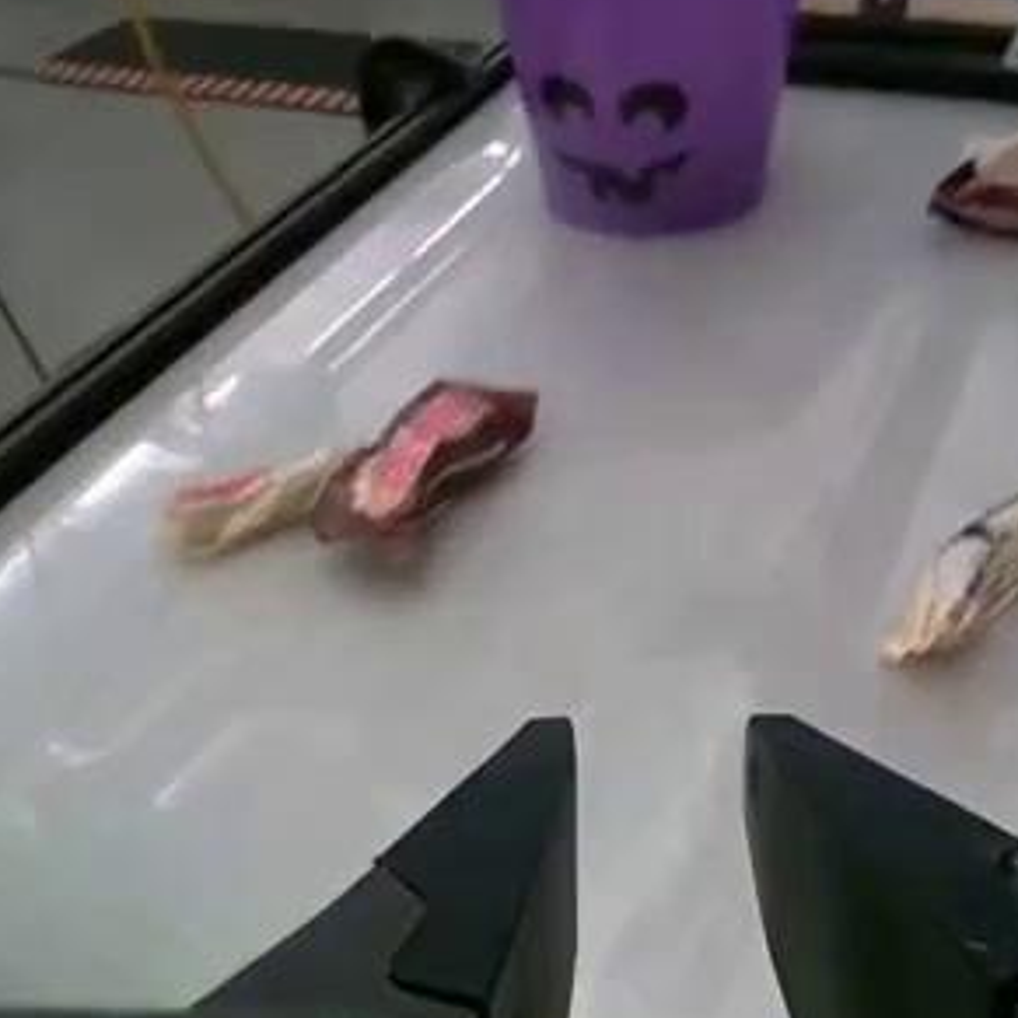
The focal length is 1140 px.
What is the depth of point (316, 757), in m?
0.328
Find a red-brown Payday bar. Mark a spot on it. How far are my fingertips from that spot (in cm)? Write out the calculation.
Where the fingertips would meet: pixel (652, 785), depth ≈ 11.0 cm
Red-brown Payday bar: pixel (456, 432), depth ≈ 39.9 cm
Ahead = object depth - fingertip depth = 39.9 - 11.0 = 28.9 cm
Right of the fingertips ≈ -4.2 cm
Down from the fingertips ≈ -7.4 cm
Distance = √(ahead² + right² + down²) = √(28.9² + (-4.2)² + (-7.4)²) = 30.1 cm
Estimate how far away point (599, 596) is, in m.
0.365
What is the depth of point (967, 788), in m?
0.300
